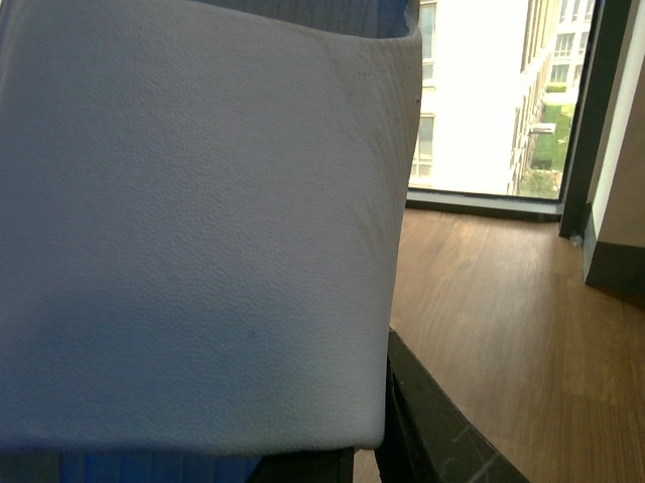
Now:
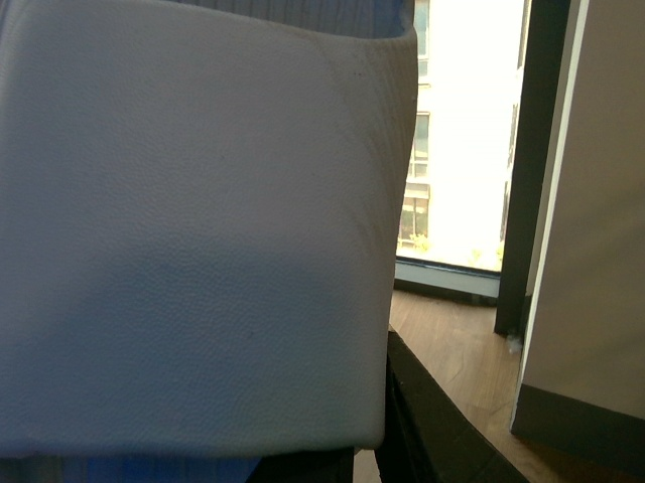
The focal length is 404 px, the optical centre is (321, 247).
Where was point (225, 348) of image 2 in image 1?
moved
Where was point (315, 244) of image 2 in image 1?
moved
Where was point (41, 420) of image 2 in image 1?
moved
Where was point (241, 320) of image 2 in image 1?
moved
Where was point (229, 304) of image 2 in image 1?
moved
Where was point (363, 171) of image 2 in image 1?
moved
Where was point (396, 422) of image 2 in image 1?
on the gripper
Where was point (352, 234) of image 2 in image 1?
moved
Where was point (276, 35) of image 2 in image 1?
moved
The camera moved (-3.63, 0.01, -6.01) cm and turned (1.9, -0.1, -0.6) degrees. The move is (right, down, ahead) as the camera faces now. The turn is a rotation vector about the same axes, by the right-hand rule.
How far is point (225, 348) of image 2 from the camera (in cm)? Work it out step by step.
In image 1: it moved, so can't triangulate
Depth ≈ 6.2 cm
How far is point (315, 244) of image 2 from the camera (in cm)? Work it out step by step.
In image 1: it moved, so can't triangulate
Depth ≈ 6.5 cm
